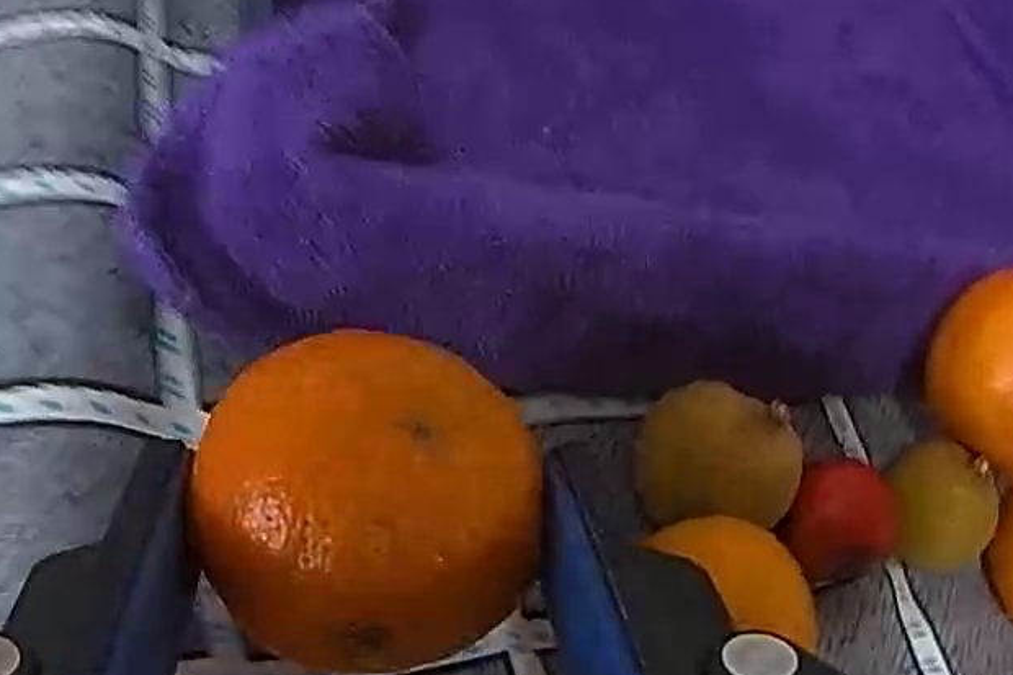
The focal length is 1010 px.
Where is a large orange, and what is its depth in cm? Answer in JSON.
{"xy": [361, 512], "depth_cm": 10.0}
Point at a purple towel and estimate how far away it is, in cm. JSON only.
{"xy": [633, 71], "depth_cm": 22.6}
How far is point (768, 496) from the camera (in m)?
0.14
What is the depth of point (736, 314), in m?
0.16
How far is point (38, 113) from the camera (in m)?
0.17
